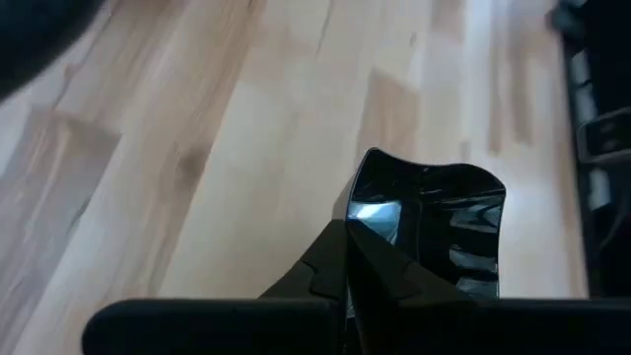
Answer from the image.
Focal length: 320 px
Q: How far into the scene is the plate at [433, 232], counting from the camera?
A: 141 mm
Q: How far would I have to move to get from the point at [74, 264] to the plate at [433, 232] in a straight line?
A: 160 mm
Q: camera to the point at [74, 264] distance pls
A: 141 mm
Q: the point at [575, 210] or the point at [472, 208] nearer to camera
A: the point at [472, 208]
